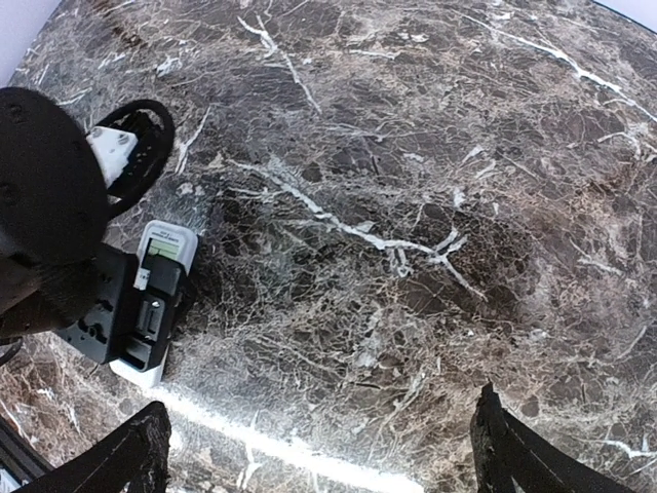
The spot at pixel (315,287) sits deeper in the scene than the spot at pixel (66,165), by 17 cm.
The distance between the camera and the spot at pixel (530,30) comes out to 27 cm.
Of the pair the spot at pixel (575,339) and the spot at pixel (92,335), the one farther out is the spot at pixel (575,339).
Straight-line distance, the spot at pixel (66,165) to the spot at pixel (315,287): 19 cm.
distance from the spot at pixel (92,335) to the spot at pixel (575,339) is roughly 33 cm
Seen from the camera, the spot at pixel (546,229) lies at a depth of 23 cm.
